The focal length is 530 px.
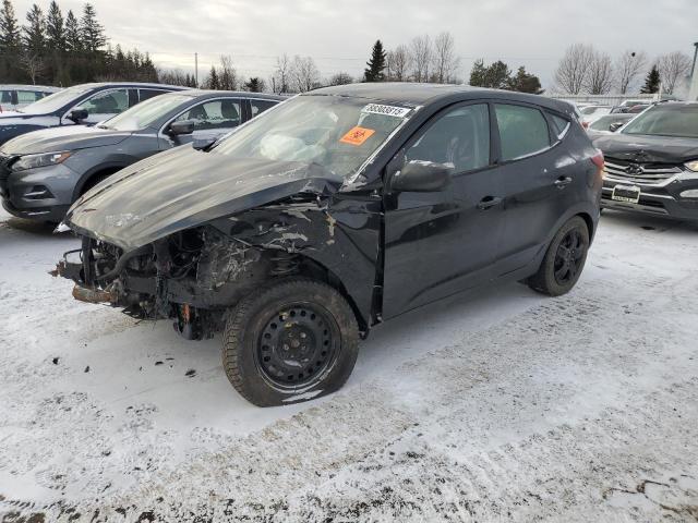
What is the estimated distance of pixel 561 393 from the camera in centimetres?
314

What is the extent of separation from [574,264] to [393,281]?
2388 mm

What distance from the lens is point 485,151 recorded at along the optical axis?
11.8 ft

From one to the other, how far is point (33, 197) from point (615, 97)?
54403mm

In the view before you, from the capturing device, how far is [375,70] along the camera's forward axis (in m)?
66.6

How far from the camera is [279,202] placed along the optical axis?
2654 mm

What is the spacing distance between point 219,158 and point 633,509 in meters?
2.94

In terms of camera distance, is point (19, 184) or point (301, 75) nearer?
point (19, 184)

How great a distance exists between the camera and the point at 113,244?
2.65 meters

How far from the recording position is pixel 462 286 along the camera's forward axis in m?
3.61

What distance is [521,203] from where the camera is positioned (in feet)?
12.6

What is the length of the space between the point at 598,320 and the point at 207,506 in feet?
10.9

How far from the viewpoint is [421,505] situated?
7.37ft

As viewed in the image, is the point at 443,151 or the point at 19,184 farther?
the point at 19,184

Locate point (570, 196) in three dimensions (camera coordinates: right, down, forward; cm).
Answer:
(181, -53, 430)

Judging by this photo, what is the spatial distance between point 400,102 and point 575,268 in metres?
2.46

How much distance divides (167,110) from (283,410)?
4778mm

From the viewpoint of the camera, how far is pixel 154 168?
3475 mm

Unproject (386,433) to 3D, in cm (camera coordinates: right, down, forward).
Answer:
(19, 89, 272)

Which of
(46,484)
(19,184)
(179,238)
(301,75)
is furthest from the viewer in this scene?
(301,75)

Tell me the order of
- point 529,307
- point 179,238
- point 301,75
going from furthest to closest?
point 301,75
point 529,307
point 179,238

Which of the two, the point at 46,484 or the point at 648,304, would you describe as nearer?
the point at 46,484

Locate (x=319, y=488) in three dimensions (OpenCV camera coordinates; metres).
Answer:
(-0.13, 1.01, 2.33)
